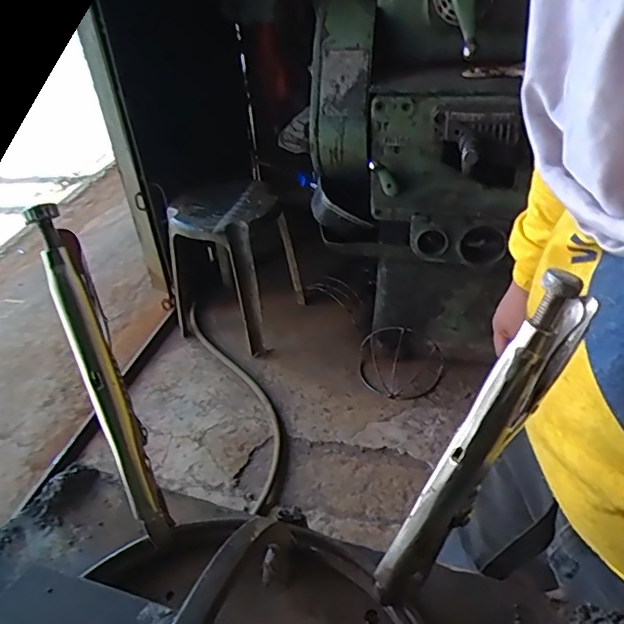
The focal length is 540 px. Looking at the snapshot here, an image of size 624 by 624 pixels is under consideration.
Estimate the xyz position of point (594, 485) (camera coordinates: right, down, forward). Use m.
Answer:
(0.136, 0.083, 0.259)

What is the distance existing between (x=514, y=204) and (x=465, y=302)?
35.8 centimetres

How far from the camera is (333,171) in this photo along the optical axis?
4.240 ft

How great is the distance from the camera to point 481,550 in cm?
65.9

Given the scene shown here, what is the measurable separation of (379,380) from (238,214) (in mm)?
609

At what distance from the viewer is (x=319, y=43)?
3.697ft

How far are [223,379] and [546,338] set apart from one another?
4.623 ft

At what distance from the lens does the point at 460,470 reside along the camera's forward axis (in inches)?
8.66

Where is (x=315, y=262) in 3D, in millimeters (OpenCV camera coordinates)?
(10, -160, 1743)

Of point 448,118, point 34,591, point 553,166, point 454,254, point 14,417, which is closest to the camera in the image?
point 34,591

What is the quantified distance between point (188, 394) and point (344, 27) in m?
1.003

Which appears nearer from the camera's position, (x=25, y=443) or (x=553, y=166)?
(x=553, y=166)

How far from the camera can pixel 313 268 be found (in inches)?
68.78

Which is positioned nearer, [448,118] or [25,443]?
[448,118]

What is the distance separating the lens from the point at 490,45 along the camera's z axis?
108.1 centimetres

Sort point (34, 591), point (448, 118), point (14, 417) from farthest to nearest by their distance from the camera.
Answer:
point (14, 417), point (448, 118), point (34, 591)

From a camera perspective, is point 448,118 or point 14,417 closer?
point 448,118

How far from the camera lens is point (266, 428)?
1.409 metres

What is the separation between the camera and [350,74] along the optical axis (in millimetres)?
1135

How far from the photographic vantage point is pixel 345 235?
1.446 m

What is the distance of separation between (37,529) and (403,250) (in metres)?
1.122

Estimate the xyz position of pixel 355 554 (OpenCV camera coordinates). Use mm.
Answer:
(23, 130, 287)

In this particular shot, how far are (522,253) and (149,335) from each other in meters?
1.416
